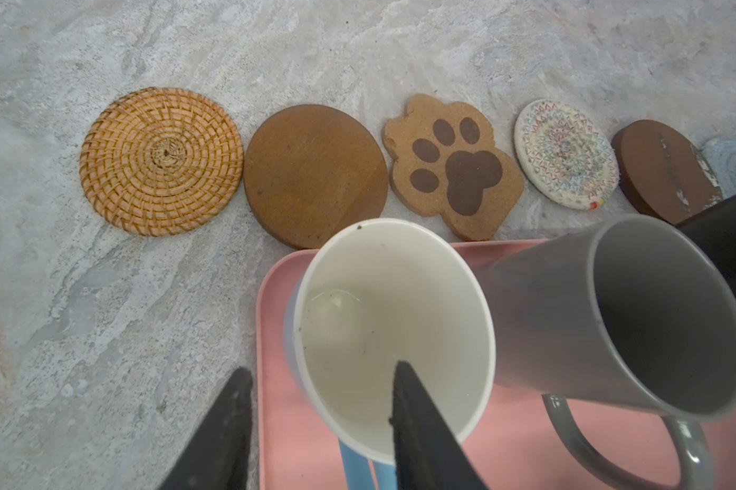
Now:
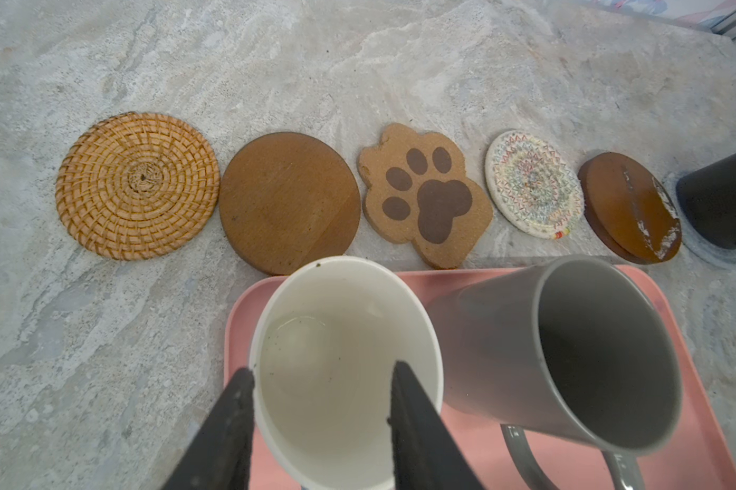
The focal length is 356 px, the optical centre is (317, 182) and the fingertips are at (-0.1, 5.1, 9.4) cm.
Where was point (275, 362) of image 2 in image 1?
[308, 336]
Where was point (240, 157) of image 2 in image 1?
[263, 131]
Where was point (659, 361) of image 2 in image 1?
[725, 321]
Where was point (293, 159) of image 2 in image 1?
[317, 132]
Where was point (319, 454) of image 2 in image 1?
[365, 423]
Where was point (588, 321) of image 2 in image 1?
[640, 285]
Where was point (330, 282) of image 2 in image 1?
[368, 248]
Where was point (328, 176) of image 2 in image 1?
[354, 148]
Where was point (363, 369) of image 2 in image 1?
[402, 342]
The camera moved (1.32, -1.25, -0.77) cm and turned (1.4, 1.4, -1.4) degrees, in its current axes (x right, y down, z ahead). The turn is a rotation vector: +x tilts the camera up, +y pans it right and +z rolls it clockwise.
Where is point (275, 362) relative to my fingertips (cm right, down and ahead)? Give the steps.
In image 1: (308, 336)
Lens distortion: small
With the camera's turn undone = (308, 336) rotated by (-1.4, -1.4, 1.4) degrees = (295, 346)
Shift in x = 295 − 275 = 20 px
Pixels from centre = 295 − 317 = -22 px
Depth = (focal length × move right − pixels from centre × move ahead) / shift = (356 × 1.32 − (-22) × (-0.77)) / 20 = (469.92 − 16.94) / 20 = 452.98 / 20 = 22.6 cm
Right of the camera ≈ -2.6 cm
Down from the camera ≈ 10.7 cm
From the fingertips = (right, down, depth) − fingertips = (-2.6, 10.7, 22.6) − (-0.1, 5.1, 9.4) = (-2.5, 5.6, 13.2) cm
Would the fingertips close on that exact spot? no
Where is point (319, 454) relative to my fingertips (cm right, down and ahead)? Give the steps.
In image 1: (365, 423)
Lens distortion: small
With the camera's turn undone = (365, 423) rotated by (-1.4, -1.4, 1.4) degrees = (351, 436)
Shift in x = 351 − 319 = 32 px
Pixels from centre = 351 − 317 = 34 px
Depth = (focal length × move right − pixels from centre × move ahead) / shift = (356 × 1.32 − 34 × (-0.77)) / 32 = (469.92 − (-26.18)) / 32 = 496.1 / 32 = 15.5 cm
Right of the camera ≈ 0.1 cm
Down from the camera ≈ 11.1 cm
From the fingertips = (right, down, depth) − fingertips = (0.1, 11.1, 15.5) − (-0.1, 5.1, 9.4) = (0.2, 6.0, 6.1) cm
Would the fingertips close on that exact spot? no
